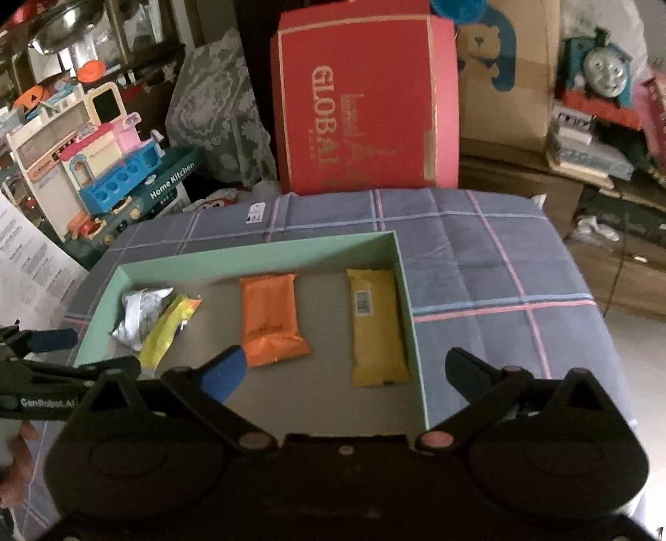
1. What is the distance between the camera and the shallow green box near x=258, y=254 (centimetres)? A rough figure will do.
34 cm or so.
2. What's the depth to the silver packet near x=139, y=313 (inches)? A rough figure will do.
13 in, roughly.
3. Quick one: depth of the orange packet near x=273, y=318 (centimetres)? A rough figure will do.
It's 30 cm away.
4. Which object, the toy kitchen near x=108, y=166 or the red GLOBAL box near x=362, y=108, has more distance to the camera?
The toy kitchen is further.
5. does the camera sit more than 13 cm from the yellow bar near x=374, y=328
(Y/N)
Y
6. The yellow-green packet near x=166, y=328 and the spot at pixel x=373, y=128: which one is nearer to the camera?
Looks like the yellow-green packet near x=166, y=328.
